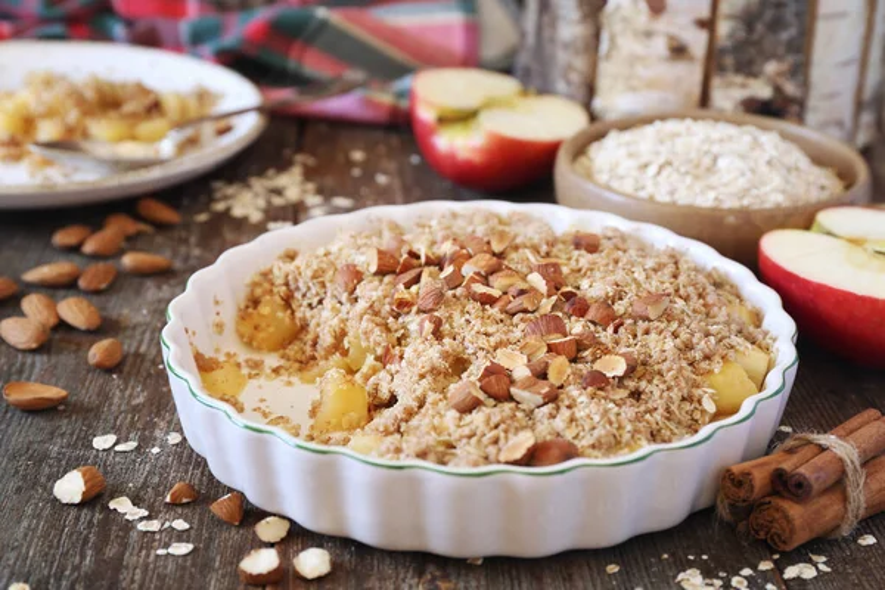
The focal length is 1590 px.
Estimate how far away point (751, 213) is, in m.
0.683
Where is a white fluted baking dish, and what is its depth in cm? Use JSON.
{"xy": [450, 490], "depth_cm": 52.4}
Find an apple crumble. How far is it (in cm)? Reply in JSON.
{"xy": [506, 339], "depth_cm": 58.8}
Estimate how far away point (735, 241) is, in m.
0.687
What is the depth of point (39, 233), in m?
0.767
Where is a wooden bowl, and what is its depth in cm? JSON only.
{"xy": [708, 219], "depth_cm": 68.5}
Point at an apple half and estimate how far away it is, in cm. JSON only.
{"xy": [488, 127], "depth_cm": 79.2}
